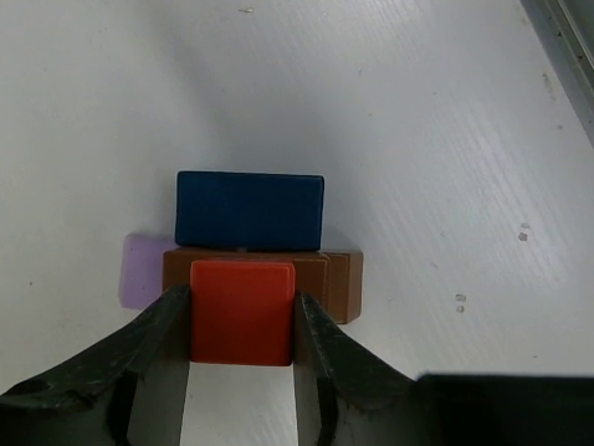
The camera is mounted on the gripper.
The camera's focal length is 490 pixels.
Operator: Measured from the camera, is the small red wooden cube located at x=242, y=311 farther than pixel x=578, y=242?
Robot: No
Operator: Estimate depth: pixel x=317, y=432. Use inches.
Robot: 3.3 inches
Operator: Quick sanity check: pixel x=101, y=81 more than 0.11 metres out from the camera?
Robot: Yes
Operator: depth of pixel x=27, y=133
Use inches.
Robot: 8.7 inches
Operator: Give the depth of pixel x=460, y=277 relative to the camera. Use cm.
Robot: 22.5 centimetres
